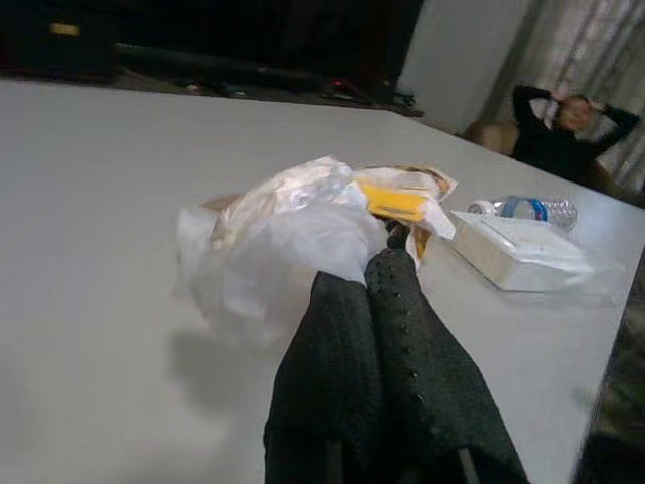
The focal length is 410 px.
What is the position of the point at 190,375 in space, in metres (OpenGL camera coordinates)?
(-0.063, -0.061, -0.190)

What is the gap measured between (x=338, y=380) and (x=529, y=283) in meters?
0.340

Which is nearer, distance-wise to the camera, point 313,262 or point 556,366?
point 313,262

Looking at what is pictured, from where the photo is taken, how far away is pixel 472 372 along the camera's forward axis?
62mm

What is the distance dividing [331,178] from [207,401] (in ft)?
0.403

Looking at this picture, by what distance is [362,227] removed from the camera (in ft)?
0.331

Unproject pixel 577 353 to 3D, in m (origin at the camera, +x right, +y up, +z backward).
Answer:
(0.179, -0.079, -0.296)

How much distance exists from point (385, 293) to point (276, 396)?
26 millimetres

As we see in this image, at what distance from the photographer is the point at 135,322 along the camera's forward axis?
8.21 inches

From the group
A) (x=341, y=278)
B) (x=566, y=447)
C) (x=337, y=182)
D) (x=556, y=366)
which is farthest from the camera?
(x=556, y=366)

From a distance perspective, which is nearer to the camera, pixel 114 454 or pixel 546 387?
pixel 114 454

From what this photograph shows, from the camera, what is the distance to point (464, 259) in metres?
0.380

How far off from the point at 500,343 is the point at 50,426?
255 millimetres

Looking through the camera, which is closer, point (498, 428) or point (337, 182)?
point (498, 428)

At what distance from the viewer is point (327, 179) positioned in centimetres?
11.1

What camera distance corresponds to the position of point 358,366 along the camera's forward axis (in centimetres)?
6.2

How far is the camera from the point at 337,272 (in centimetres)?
8.5

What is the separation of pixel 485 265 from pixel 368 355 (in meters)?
0.316

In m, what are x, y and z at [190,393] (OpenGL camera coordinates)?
(-0.060, -0.067, -0.182)

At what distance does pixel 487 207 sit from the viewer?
0.438 metres

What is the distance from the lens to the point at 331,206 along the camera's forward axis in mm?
108

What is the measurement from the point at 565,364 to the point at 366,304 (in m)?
0.265

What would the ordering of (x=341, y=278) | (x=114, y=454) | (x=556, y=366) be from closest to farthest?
(x=341, y=278), (x=114, y=454), (x=556, y=366)
